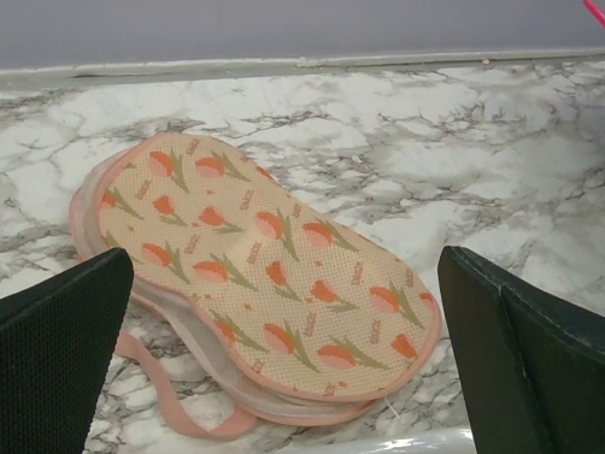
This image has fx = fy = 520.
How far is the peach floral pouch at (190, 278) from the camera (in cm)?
41.8
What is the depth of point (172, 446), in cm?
36.3
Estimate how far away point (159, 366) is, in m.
0.387
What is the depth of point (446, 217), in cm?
53.8
